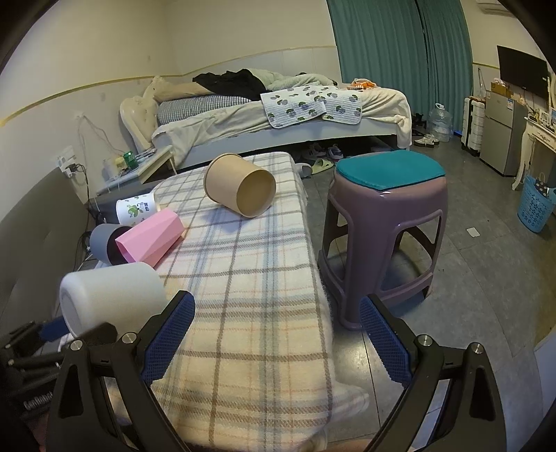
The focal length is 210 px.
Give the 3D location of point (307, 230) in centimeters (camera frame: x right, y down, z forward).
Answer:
(3.8, -0.4, 27.8)

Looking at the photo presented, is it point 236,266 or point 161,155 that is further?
point 161,155

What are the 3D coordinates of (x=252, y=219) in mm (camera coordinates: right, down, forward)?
(-38, -21, 318)

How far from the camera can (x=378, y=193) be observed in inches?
16.06

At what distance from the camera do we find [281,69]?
2187mm

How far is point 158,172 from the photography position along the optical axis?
4.076ft

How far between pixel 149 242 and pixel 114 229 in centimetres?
6.8

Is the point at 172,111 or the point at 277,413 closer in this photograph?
the point at 277,413

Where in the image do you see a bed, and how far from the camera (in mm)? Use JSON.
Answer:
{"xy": [278, 115], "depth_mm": 1267}

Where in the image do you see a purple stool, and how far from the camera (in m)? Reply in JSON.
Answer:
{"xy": [382, 240], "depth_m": 0.447}

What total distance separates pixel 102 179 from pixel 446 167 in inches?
103.96

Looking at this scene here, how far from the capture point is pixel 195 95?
137.7cm

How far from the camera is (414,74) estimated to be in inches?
81.59

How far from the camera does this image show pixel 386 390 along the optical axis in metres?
0.443

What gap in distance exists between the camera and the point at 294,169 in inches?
17.63

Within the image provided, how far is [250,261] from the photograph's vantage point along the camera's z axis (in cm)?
25.0

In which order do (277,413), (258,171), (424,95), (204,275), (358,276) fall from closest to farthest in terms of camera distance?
(277,413), (204,275), (258,171), (358,276), (424,95)

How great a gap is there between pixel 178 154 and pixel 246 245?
1.430 metres

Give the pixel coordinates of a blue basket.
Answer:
(535, 205)

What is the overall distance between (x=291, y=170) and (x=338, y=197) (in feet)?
0.470
